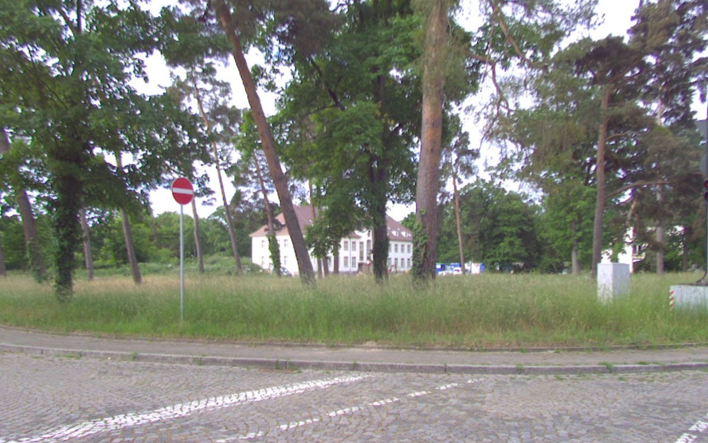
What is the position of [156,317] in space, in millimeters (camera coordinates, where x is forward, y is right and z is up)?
(12107, -4366, -2062)

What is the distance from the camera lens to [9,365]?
8.78 meters

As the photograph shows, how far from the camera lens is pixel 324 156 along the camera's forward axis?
88.1 feet

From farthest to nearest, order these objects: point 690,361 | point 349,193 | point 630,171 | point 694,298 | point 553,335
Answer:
point 630,171 > point 349,193 > point 694,298 > point 553,335 > point 690,361

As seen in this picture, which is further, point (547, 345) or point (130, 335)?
point (130, 335)

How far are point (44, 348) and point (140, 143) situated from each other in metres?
7.32

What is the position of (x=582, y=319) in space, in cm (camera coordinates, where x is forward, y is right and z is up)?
(1094, 445, -186)

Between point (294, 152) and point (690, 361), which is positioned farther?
point (294, 152)

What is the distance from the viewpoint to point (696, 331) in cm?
1146

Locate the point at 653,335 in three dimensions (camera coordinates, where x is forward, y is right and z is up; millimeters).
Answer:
(10803, 5763, -2134)

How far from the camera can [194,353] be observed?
970 cm

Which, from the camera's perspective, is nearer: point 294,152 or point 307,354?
point 307,354

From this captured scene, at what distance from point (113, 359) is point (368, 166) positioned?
14.1 m

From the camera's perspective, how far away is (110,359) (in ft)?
31.8

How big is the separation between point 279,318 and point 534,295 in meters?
5.14

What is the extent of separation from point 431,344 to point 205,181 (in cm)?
891

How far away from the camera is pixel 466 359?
364 inches

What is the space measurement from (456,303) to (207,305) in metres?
5.18

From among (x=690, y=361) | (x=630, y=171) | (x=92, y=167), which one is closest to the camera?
(x=690, y=361)

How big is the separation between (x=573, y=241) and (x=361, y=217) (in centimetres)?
5473

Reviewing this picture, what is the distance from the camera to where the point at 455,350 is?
10.0 m

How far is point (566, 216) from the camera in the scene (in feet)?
237

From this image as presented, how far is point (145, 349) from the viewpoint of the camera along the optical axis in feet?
34.3
